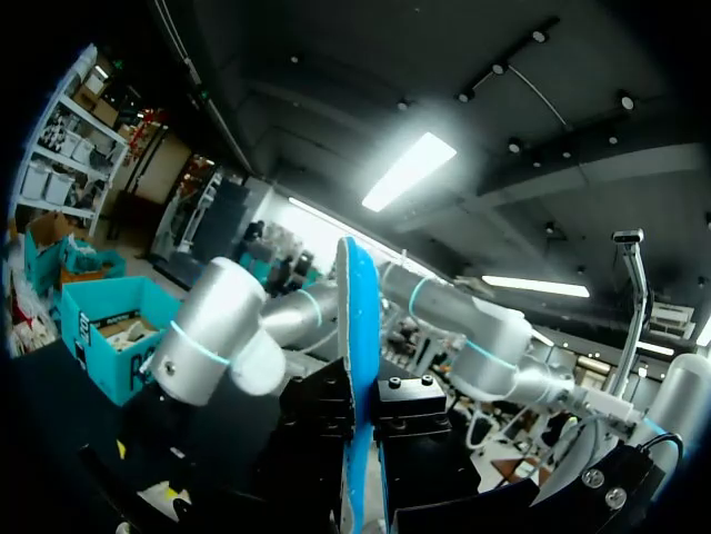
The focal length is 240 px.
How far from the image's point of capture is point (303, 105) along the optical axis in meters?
2.289

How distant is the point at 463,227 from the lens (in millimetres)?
3451

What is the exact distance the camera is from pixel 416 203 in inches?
135.99

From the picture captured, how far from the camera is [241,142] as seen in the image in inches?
131.24

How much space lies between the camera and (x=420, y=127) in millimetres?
2087

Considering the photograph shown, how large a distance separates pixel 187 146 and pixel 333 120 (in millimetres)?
2904

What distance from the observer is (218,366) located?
0.759 feet

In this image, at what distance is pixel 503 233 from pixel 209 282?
3509 mm

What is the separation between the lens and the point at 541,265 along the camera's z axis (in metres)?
2.932

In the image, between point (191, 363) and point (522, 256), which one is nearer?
point (191, 363)

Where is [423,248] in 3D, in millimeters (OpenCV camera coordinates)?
(1264, -489, 4612)

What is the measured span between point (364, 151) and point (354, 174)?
687 millimetres

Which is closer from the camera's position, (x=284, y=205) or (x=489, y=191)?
(x=489, y=191)

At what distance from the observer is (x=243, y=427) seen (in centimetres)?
47.7

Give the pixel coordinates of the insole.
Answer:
(352, 333)

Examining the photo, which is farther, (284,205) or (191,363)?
(284,205)

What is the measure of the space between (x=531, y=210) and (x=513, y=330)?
9.286 ft

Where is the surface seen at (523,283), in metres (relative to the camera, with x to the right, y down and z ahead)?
(2.839, 0.177, 3.394)
